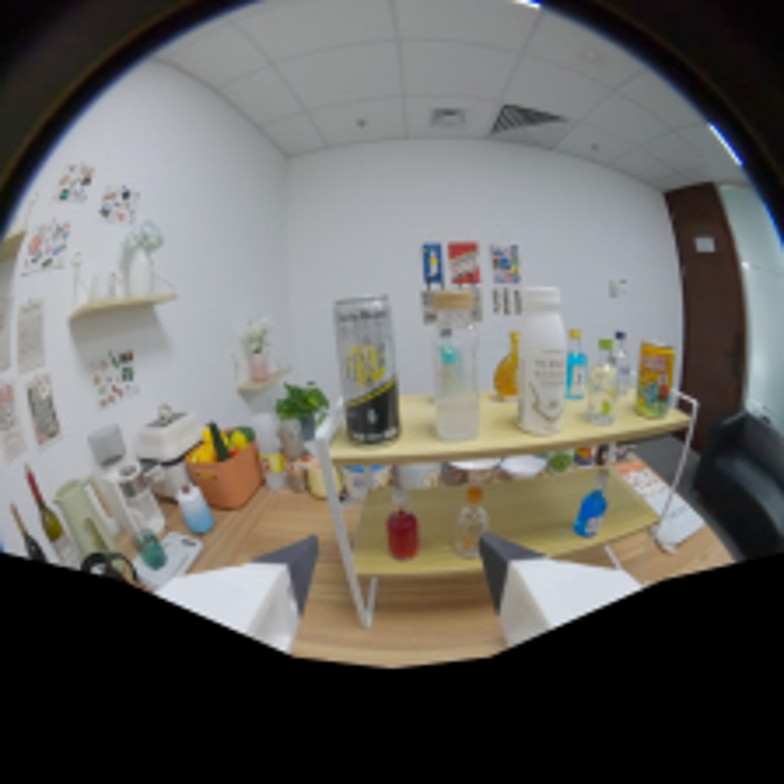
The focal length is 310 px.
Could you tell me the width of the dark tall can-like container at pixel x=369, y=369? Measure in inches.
around 1.9in
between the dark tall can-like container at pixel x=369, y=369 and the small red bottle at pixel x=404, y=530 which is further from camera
the small red bottle
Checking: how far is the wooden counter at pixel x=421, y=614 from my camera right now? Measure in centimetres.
around 40.4cm
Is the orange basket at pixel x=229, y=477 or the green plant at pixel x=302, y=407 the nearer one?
the orange basket
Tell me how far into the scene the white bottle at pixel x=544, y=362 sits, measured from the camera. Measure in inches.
around 10.5in
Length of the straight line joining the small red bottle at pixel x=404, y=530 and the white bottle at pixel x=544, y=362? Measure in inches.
around 9.6in
